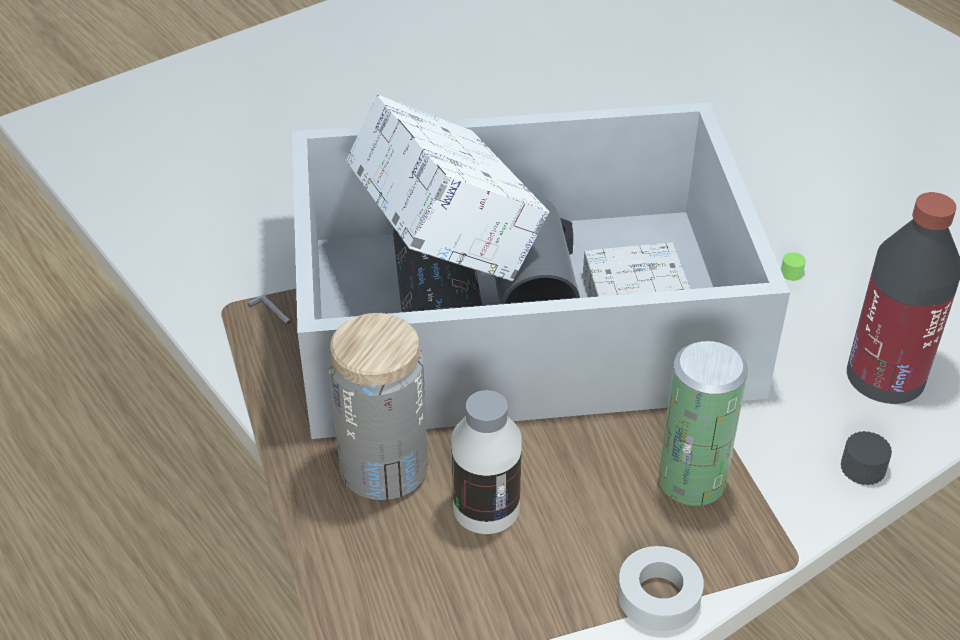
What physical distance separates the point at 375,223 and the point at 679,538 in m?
0.43

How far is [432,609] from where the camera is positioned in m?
0.98

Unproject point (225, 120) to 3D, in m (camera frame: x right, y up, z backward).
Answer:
(-0.268, 0.210, -1.423)

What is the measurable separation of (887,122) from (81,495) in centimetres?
129.0

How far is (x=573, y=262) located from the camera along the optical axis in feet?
4.11

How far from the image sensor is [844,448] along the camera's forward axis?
3.511 ft

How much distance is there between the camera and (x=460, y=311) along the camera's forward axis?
1.03 m

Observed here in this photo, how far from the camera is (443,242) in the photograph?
1.05 m

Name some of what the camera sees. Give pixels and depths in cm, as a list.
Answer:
- cap (866, 458): 105.2 cm
- box (445, 189): 102.7 cm

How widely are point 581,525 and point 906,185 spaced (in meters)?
0.55

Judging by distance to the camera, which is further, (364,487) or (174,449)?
(174,449)

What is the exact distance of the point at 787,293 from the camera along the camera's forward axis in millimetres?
1048

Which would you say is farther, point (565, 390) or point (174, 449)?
point (174, 449)

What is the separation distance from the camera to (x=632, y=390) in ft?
3.62

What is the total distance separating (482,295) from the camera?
1.22m

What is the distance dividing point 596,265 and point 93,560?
1075 millimetres

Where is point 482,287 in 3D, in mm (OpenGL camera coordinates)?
(2, 29, -1226)

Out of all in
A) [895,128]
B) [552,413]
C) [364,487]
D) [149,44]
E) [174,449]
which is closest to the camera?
[364,487]
